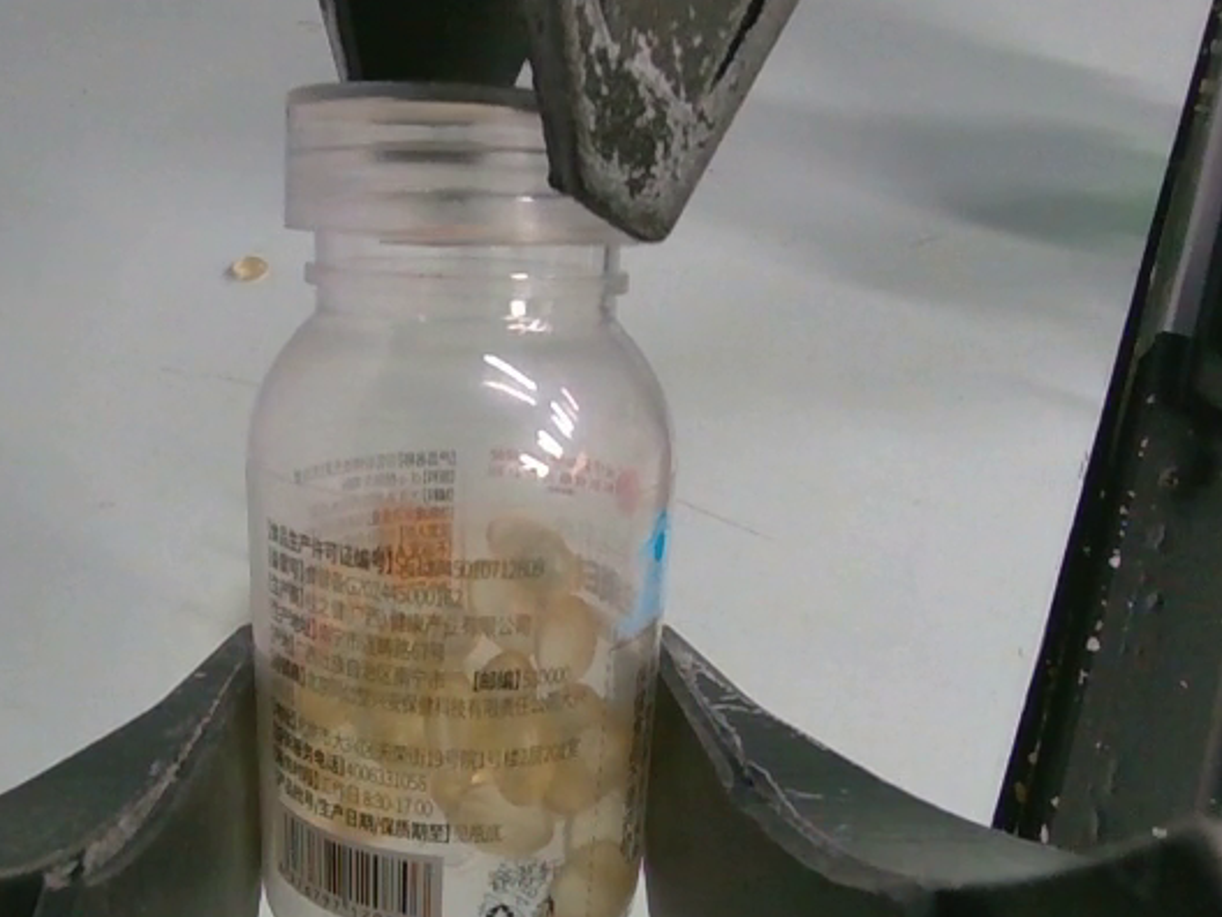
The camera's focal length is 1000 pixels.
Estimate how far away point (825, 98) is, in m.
0.442
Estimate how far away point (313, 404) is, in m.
0.102
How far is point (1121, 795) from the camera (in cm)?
30.8
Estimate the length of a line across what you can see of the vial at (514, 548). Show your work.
Real size ≈ 4.5 cm
Endpoints: (251, 531), (662, 559)
Size in the image = √((662 − 251)² + (559 − 531)²) = 412 px
